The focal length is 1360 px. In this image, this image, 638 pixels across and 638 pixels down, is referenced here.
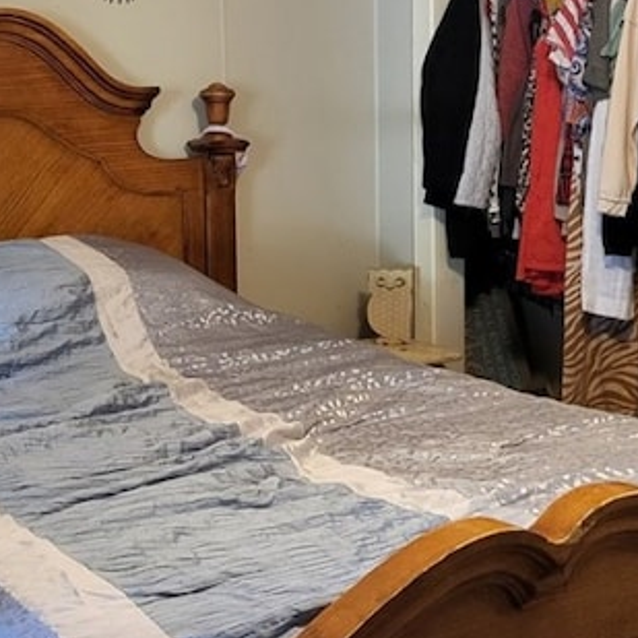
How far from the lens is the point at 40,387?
2.64m

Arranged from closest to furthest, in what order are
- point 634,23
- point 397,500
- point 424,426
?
point 397,500
point 424,426
point 634,23

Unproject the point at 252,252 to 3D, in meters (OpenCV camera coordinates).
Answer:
(-0.18, -0.18, 3.73)

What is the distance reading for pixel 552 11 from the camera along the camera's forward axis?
3530mm

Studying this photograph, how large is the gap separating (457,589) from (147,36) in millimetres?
2202

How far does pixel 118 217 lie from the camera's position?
340 centimetres

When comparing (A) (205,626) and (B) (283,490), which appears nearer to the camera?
(A) (205,626)

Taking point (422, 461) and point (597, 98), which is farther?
point (597, 98)

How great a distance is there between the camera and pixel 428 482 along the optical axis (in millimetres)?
2123

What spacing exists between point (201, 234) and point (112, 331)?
0.76 metres

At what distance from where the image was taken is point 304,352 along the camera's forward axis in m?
2.91

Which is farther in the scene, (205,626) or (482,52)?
(482,52)

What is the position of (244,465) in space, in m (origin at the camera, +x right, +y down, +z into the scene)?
(-0.12, 0.24, 2.24)

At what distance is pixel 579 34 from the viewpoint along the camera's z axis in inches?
133

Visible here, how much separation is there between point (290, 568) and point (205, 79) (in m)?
2.05

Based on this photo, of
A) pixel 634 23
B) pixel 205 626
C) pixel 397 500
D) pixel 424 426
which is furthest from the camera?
pixel 634 23

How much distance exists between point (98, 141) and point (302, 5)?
74cm

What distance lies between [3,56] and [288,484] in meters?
1.53

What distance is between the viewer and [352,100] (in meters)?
3.84

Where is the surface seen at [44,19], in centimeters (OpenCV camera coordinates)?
(-66, -72, 323)

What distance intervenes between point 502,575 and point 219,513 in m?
0.52

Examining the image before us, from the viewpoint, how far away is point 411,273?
3.82 meters

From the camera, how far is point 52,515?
201 cm
